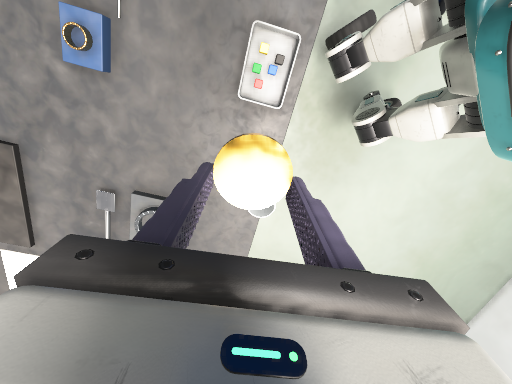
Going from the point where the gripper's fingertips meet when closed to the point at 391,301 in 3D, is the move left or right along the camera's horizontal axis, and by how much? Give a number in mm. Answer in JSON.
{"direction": "right", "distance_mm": 48}

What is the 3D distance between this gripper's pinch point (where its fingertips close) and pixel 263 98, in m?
0.314

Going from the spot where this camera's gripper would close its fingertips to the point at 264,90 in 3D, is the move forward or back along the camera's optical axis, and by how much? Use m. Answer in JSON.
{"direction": "forward", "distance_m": 0.248}

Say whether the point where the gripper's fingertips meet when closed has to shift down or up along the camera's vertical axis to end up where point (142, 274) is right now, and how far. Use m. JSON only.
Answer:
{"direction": "down", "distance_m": 0.033}

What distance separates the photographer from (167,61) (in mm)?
435

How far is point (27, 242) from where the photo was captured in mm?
584

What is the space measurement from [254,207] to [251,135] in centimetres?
6.6

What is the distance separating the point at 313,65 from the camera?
1126 mm

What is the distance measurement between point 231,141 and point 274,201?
0.219 feet

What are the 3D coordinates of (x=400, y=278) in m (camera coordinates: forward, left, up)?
(0.083, -0.053, -0.032)

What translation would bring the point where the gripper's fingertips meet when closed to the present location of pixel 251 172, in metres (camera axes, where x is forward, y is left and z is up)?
(-0.012, 0.000, 0.008)

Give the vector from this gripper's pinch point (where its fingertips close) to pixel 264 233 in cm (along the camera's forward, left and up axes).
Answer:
(132.7, -6.3, -29.3)

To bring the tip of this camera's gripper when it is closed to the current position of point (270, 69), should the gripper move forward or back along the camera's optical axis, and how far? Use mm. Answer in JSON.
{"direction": "forward", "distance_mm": 218}

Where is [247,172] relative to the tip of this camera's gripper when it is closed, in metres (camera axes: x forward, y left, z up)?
(-0.012, 0.003, 0.008)

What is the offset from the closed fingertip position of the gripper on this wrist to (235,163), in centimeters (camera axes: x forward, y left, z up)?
(-1.6, 1.3, 1.5)

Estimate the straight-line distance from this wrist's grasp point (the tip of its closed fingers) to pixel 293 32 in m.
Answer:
0.336

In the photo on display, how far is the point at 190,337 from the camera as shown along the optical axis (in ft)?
0.164

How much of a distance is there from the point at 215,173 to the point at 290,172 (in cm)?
6.6

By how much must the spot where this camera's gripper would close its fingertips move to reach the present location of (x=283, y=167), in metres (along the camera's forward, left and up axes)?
(-0.014, -0.028, 0.012)

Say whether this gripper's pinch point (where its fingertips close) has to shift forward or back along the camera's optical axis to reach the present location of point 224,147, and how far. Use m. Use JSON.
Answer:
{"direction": "back", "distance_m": 0.021}
